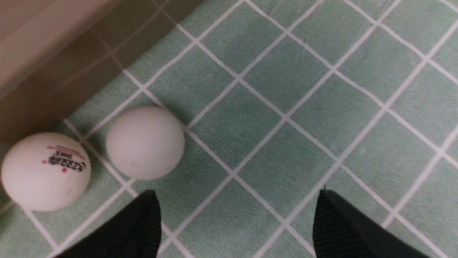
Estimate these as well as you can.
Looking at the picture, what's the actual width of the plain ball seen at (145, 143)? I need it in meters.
0.041 meters
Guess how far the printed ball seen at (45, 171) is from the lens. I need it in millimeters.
149 millimeters
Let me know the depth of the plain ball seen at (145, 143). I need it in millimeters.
162 millimeters
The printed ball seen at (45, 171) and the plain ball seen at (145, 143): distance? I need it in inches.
1.8 inches
